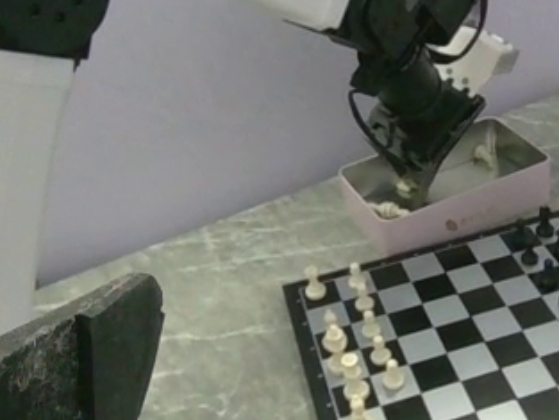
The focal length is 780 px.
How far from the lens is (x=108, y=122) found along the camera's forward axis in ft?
2.580

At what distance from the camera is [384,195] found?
32.21 inches

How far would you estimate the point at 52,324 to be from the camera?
0.119 m

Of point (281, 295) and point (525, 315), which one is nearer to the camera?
point (525, 315)

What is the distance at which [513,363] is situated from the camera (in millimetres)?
575

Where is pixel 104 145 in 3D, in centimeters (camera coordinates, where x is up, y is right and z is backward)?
(6.3, -16.6, -79.6)

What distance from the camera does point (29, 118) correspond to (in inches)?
17.89

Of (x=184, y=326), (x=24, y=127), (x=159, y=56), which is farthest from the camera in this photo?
(x=159, y=56)

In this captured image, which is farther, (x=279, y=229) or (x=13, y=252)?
(x=279, y=229)

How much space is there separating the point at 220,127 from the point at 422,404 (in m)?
0.387

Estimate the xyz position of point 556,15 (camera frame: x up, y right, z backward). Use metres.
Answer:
(0.243, 0.344, -0.919)

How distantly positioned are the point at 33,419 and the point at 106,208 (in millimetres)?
732

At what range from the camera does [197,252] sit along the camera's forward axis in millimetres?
811

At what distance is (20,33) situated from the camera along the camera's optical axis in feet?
1.385

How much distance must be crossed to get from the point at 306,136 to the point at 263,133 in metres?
0.050

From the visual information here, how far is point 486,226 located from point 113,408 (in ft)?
2.086

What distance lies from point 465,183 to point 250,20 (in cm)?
27.8

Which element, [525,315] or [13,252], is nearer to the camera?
[13,252]

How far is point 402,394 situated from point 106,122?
39.9 centimetres

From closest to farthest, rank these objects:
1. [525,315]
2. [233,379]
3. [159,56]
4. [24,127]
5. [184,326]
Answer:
[24,127], [525,315], [233,379], [184,326], [159,56]

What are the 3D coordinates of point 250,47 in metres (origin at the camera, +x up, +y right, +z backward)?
(0.165, -0.026, -0.799)

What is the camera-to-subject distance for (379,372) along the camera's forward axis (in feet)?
1.968

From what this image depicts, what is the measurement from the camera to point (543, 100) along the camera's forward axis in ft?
3.050
